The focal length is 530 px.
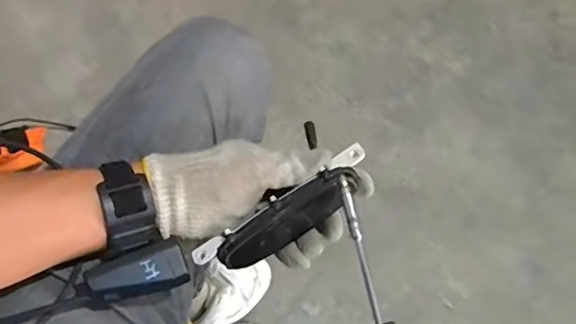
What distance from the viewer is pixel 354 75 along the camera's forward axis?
37.01 inches

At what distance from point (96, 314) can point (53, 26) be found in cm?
65.1

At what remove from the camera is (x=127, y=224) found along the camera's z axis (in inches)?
15.11

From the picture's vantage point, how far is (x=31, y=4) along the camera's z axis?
0.909 meters

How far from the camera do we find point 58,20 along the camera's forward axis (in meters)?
0.901

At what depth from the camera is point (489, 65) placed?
0.925 m

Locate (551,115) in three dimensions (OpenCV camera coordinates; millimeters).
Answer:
(437, -77, 884)

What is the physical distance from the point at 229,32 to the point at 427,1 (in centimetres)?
57.4

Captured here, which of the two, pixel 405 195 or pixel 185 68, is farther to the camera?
pixel 405 195

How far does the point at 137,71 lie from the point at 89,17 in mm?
512

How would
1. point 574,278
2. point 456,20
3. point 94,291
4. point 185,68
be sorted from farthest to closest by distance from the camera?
1. point 456,20
2. point 574,278
3. point 185,68
4. point 94,291

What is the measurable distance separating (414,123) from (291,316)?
0.390m

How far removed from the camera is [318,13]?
0.953 metres

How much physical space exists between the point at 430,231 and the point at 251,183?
1.849 ft

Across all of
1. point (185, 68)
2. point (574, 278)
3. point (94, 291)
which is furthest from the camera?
point (574, 278)

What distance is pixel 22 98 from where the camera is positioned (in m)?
0.923

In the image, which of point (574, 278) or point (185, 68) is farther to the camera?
point (574, 278)

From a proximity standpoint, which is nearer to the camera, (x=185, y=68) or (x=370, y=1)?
(x=185, y=68)

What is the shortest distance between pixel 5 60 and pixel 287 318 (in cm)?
64.6

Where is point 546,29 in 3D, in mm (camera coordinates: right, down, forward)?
(466, -239, 959)

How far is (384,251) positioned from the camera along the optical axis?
0.889m

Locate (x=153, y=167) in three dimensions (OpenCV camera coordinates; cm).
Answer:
(-10.0, 0.4, 39.8)

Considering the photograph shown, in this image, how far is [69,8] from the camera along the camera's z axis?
0.911 m
